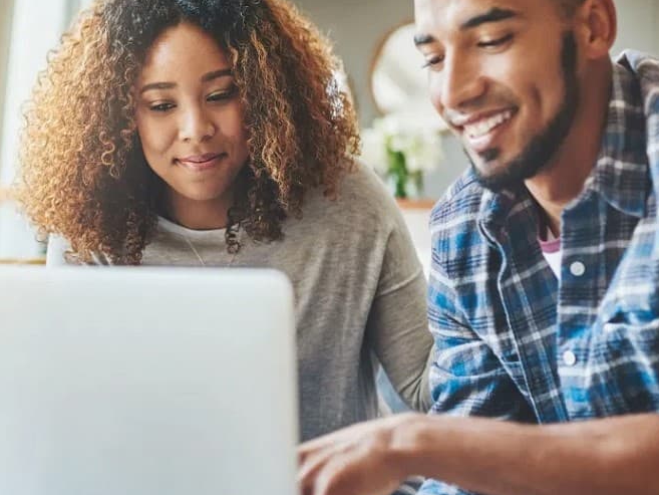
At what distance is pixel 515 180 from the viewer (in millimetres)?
1104

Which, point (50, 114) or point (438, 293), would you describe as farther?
point (50, 114)

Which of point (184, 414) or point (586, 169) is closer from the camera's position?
point (184, 414)

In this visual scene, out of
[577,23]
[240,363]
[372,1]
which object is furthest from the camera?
[372,1]

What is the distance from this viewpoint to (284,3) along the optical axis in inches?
64.5

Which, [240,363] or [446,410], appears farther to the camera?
[446,410]

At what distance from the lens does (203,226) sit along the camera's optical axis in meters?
1.55

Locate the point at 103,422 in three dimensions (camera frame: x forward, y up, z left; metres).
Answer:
(0.72, -0.12, 0.15)

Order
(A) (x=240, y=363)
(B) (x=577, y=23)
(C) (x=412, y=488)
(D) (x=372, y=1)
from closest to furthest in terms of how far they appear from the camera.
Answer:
(A) (x=240, y=363)
(B) (x=577, y=23)
(C) (x=412, y=488)
(D) (x=372, y=1)

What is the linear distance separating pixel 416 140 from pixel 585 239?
3123mm

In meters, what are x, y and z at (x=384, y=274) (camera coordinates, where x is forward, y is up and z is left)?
(1.50, -0.04, -0.08)

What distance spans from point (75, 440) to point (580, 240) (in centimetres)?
56

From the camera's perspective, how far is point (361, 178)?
5.16 ft

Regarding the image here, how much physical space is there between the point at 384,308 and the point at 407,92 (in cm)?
428

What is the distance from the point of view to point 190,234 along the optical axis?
1.53m

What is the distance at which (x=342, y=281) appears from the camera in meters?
1.48

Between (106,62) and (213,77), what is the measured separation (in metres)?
0.16

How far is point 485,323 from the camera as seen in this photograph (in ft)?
3.81

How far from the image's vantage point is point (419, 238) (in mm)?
4195

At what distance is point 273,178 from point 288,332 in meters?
0.88

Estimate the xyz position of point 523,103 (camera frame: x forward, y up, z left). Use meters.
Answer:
(1.08, 0.15, -0.20)

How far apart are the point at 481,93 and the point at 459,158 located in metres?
4.58

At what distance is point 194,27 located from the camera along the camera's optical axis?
4.89 feet
